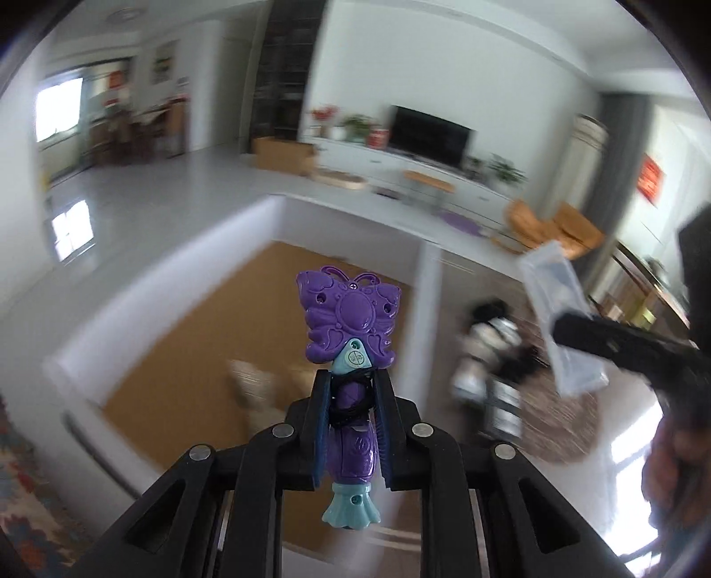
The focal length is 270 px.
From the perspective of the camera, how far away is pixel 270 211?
460 mm

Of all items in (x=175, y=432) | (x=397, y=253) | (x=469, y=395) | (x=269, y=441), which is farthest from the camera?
(x=397, y=253)

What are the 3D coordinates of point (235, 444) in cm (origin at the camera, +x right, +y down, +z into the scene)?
(-11.4, 13.7, 23.5)

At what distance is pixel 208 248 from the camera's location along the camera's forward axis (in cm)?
33.7

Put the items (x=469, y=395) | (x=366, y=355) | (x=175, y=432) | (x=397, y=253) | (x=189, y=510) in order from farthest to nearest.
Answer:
(x=397, y=253) > (x=469, y=395) > (x=175, y=432) > (x=366, y=355) > (x=189, y=510)

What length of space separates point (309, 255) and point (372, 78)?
2976 mm

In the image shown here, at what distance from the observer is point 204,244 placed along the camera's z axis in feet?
1.064

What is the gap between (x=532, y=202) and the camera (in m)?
2.380

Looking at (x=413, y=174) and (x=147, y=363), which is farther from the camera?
(x=413, y=174)

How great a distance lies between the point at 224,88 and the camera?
9.370 ft

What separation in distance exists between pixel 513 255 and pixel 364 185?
1619 millimetres

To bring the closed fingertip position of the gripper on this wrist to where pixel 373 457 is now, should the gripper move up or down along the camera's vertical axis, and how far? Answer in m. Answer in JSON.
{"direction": "down", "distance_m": 0.029}

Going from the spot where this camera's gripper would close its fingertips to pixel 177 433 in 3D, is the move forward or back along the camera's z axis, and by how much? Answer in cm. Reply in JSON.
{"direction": "forward", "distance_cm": 9.3}

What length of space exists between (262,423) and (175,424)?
9.8cm

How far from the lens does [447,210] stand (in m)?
2.648

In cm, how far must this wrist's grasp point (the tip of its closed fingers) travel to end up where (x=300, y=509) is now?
17.1

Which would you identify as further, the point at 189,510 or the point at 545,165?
the point at 545,165

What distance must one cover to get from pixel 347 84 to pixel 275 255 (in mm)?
3030

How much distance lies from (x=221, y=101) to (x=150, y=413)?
4677 millimetres

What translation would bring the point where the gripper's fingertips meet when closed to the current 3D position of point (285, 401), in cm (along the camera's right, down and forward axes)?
(-7.0, 6.8, 15.6)

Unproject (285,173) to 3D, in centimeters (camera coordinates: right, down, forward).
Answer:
(-67.8, -145.1, 263.6)

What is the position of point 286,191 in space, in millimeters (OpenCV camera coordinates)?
(-564, -1066, 2296)

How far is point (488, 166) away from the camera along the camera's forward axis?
2367 millimetres

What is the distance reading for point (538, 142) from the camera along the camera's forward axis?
2003mm

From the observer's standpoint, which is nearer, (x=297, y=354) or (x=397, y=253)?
(x=297, y=354)

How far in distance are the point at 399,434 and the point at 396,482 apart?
1.7 cm

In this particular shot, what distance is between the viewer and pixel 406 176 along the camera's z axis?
2.384 m
